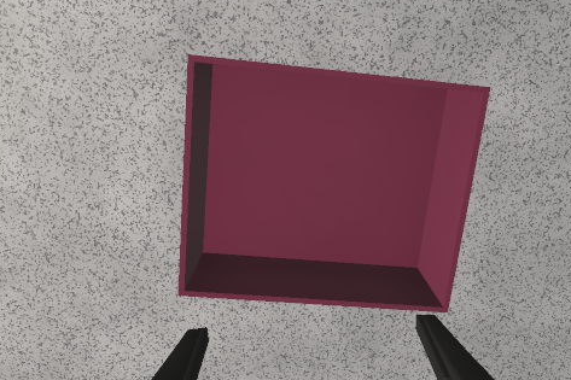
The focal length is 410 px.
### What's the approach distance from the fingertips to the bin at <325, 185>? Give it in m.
0.179 m or so.

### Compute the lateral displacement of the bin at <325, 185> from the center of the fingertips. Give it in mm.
About 15 mm right, I think.

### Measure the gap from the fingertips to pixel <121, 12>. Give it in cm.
Something like 24.2 cm.

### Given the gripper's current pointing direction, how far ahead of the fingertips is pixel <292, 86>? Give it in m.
About 0.182 m, forward only.

